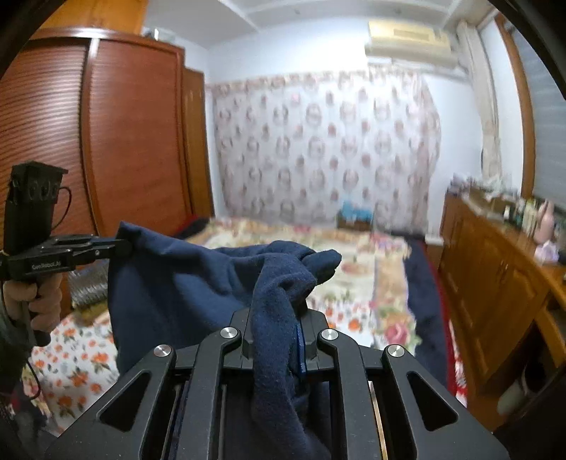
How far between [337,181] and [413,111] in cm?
99.6

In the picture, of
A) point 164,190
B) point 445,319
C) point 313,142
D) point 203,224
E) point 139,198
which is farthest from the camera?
point 313,142

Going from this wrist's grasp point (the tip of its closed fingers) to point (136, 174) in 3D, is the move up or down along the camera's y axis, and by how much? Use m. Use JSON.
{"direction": "up", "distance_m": 0.369}

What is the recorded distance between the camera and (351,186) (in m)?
1.877

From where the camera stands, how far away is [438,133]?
4.474 feet

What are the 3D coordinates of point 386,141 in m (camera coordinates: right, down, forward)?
(0.952, -0.813, 1.595)

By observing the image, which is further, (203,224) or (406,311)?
(203,224)

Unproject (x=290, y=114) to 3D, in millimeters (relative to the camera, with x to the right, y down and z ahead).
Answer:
(130, -1128, 1818)

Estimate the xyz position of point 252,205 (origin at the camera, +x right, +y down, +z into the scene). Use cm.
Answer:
(-25.7, -31.0, 231.5)

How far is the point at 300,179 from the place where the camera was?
6.645ft

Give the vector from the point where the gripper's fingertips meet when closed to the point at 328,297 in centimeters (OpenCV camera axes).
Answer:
(20.6, 21.2, 69.3)

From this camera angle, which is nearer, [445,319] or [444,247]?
[445,319]

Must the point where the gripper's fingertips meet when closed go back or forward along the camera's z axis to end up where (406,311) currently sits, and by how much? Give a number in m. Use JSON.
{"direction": "forward", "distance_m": 0.546}

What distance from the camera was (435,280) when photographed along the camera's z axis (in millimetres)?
809

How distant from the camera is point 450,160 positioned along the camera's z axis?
1.406 meters

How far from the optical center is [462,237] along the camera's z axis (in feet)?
3.932

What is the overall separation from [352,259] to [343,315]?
0.421m

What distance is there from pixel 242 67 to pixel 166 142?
4.510 ft

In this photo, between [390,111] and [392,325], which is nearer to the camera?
[392,325]

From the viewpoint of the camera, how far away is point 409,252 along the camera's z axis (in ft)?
3.532

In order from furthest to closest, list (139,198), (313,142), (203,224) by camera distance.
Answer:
1. (313,142)
2. (203,224)
3. (139,198)

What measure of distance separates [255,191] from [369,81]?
1.576 metres

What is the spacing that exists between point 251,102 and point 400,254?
1899mm

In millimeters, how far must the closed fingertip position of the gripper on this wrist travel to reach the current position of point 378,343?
627

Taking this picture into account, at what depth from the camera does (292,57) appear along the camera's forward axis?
5.178ft

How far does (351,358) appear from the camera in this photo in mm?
62

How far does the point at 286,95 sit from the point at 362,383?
85.75 inches
